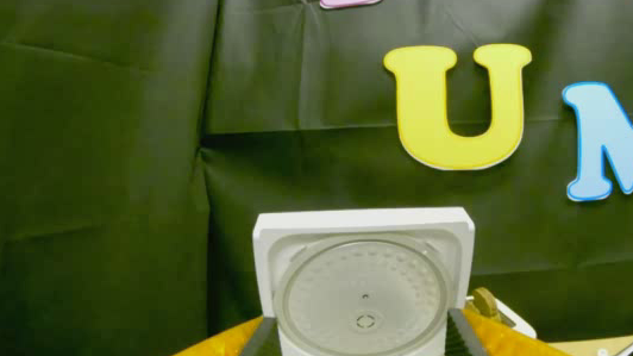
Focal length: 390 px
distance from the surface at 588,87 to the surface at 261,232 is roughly 33.0 in
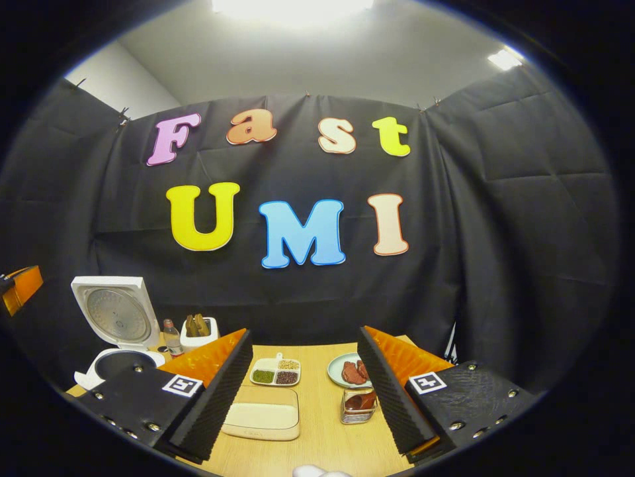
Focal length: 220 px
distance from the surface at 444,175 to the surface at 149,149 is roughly 58.8 in
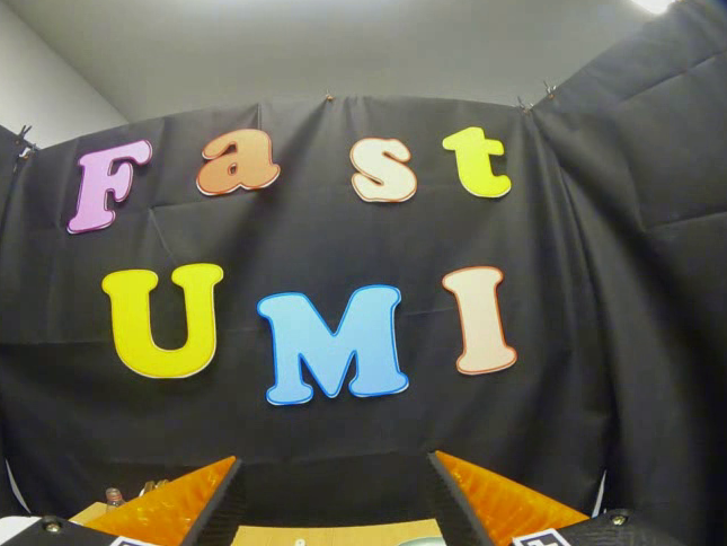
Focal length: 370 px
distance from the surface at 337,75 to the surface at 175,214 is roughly 74.5 in
